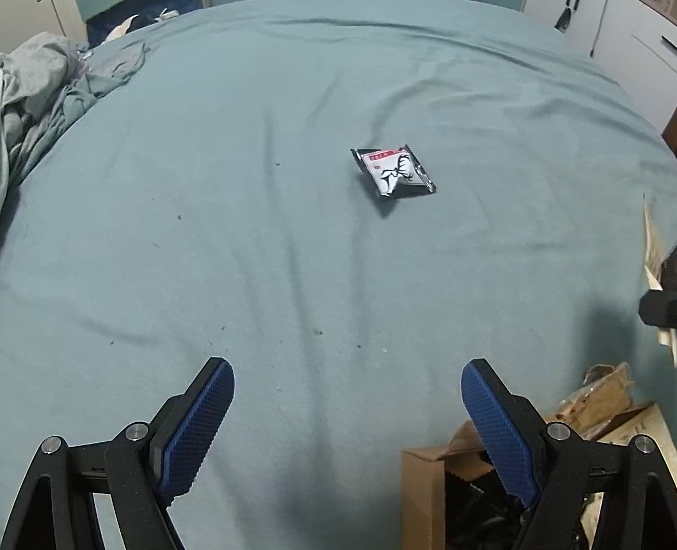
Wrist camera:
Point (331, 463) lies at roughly 196 mm from the camera.
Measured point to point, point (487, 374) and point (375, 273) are 165 mm apart.
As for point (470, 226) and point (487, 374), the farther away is point (470, 226).
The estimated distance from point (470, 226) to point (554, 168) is 159 mm.
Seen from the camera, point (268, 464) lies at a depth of 195 mm.
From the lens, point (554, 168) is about 317 mm away.
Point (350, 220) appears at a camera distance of 283 mm.
